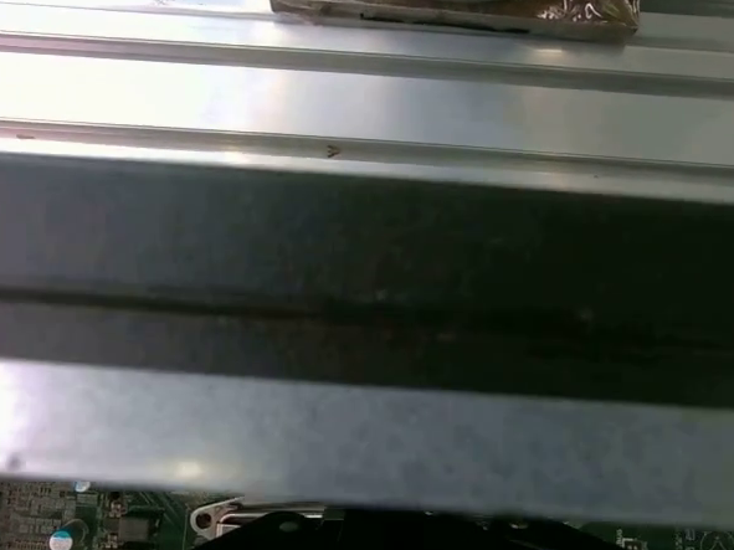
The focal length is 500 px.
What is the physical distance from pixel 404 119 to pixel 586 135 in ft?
0.260

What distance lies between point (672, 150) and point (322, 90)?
15.4cm

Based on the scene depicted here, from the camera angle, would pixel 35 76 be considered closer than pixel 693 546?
No

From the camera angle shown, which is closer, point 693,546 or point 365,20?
point 693,546

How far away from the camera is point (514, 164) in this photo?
0.213 meters

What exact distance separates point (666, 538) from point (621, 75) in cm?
18.7

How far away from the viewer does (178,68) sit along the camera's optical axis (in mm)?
216

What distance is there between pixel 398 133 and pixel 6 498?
0.661 ft

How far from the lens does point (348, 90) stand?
0.216 meters

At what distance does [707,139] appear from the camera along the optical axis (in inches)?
8.47

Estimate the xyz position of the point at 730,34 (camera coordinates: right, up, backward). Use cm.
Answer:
(16.3, 10.8, -22.4)

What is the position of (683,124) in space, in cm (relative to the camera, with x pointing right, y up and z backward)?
(13.8, 6.5, -21.6)

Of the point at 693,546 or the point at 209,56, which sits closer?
the point at 693,546

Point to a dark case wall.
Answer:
[365,284]

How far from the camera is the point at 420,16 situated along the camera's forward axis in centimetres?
21.6

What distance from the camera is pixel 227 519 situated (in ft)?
0.537

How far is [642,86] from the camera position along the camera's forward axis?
21.9 centimetres

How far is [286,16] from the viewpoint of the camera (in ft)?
0.720
